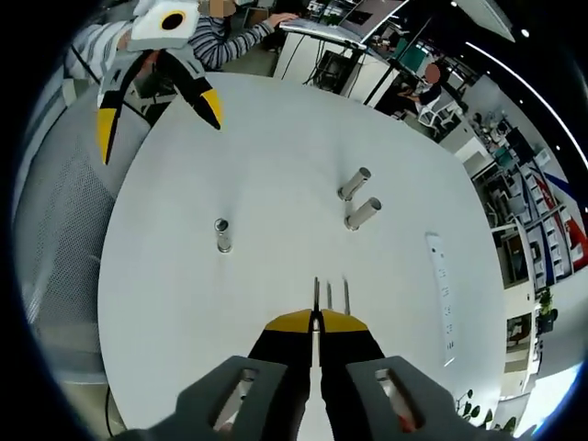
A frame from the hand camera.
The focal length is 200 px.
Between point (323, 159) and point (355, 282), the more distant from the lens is point (323, 159).
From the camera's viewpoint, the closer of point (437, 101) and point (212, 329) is point (212, 329).
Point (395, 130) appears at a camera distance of 541 millimeters.
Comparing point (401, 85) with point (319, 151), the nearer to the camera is point (319, 151).
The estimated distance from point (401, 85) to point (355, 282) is 2549 millimeters.
